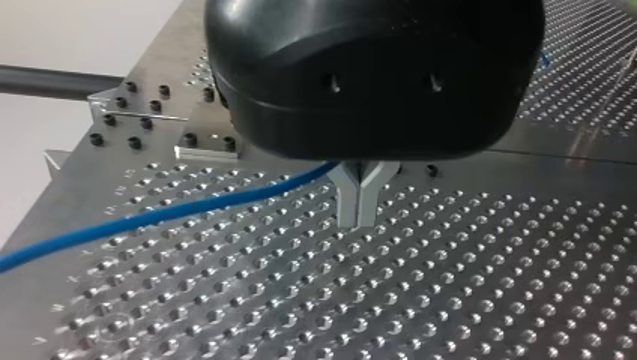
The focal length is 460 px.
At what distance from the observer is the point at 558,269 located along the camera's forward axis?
312 mm

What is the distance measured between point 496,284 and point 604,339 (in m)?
0.067

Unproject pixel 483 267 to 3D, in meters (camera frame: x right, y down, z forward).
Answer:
(0.106, 0.049, 0.305)

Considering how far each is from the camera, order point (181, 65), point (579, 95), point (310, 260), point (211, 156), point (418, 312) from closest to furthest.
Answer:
1. point (418, 312)
2. point (310, 260)
3. point (211, 156)
4. point (181, 65)
5. point (579, 95)

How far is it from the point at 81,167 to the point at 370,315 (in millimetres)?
235

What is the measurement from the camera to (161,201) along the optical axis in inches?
12.50

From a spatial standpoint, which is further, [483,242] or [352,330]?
[483,242]

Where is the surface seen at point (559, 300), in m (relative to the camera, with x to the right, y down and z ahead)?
(0.151, 0.068, 0.293)

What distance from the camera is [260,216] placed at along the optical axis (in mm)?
317

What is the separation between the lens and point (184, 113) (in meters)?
0.409

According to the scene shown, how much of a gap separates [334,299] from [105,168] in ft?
0.649

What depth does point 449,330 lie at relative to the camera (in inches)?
10.35

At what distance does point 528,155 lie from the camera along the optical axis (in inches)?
16.66

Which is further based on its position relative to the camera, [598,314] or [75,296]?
[598,314]

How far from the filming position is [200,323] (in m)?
0.247

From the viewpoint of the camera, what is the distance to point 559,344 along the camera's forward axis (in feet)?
0.867

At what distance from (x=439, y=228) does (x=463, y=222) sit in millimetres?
22
